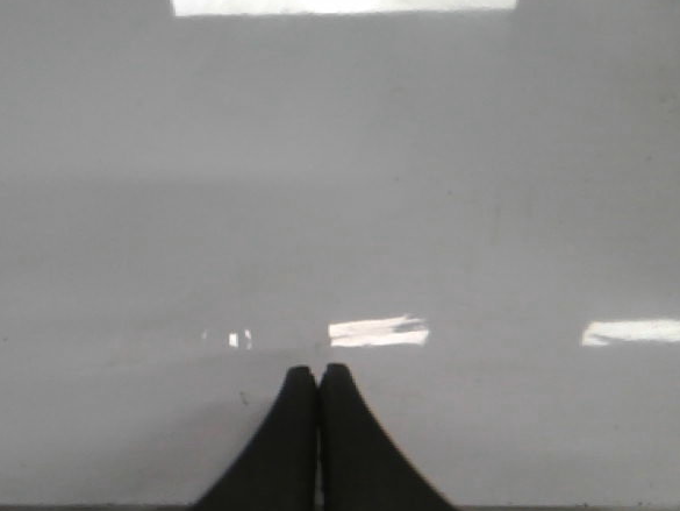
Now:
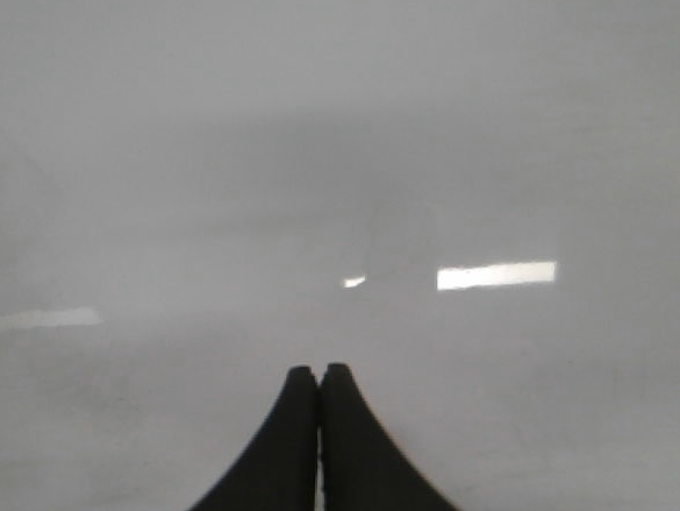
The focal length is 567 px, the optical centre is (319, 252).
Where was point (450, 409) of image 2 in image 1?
[306, 239]
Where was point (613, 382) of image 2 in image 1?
[494, 218]
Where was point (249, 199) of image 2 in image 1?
out of view
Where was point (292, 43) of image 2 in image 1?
out of view
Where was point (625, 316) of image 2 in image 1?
[514, 142]
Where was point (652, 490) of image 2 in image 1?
[531, 350]
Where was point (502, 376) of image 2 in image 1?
[371, 203]
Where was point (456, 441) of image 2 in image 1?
[309, 280]
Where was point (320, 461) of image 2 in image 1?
on the gripper
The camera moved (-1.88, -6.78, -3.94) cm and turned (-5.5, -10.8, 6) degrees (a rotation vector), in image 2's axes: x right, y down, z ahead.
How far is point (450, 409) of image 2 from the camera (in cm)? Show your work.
In image 1: (306, 239)
Lens distortion: small
With the camera's turn undone = (306, 239) rotated by (5.5, 10.8, -6) degrees = (410, 179)
Shift in y = 179 - 409 = -230 px
Pixels from centre = 179 - 252 = -73 px
Depth = (focal length * move down - pixels from centre * move ahead) / shift = (567 * (-6.78) - (-73) * (-3.94)) / (-230) = (-3844.26 - 287.62) / (-230) = -4131.88 / (-230) = 18.0 cm
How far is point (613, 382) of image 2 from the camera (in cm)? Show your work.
In image 1: (494, 218)
Lens distortion: small
With the camera's turn undone = (494, 218) rotated by (5.5, 10.8, -6) degrees = (615, 132)
Shift in y = 132 - 382 = -250 px
Pixels from centre = 132 - 252 = -120 px
Depth = (focal length * move down - pixels from centre * move ahead) / shift = (567 * (-6.78) - (-120) * (-3.94)) / (-250) = (-3844.26 - 472.8) / (-250) = -4317.06 / (-250) = 17.3 cm
